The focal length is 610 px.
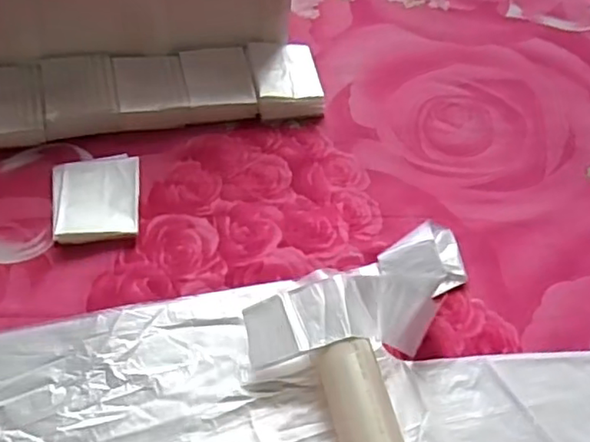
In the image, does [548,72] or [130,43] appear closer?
[130,43]

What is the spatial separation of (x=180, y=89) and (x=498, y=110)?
0.312 meters

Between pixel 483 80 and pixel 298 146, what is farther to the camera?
pixel 483 80

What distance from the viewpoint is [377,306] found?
1.402 ft

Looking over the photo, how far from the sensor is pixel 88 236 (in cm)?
48.5

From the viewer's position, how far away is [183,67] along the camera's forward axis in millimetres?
588

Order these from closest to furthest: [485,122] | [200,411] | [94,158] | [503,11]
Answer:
[200,411], [94,158], [485,122], [503,11]

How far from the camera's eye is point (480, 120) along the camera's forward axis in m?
0.603

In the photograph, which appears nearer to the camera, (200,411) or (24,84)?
(200,411)

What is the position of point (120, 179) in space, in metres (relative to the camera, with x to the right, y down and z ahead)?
(-0.145, -0.035, 0.512)

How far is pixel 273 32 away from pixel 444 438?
1.329ft

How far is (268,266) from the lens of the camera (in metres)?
0.486

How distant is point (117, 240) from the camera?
0.491 metres

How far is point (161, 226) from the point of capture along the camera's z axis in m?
0.505

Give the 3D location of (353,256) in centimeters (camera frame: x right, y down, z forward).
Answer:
(4.7, 2.9, 49.5)

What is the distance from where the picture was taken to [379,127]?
23.21 inches

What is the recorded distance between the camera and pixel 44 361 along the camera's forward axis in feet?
1.407

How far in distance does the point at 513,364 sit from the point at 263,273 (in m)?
0.198

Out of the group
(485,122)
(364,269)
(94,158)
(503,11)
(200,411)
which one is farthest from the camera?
(503,11)

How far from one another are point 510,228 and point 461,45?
0.796ft

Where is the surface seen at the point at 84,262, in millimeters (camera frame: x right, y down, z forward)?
(-165, 33, 481)

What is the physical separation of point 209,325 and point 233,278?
0.043m

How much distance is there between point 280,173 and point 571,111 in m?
0.300
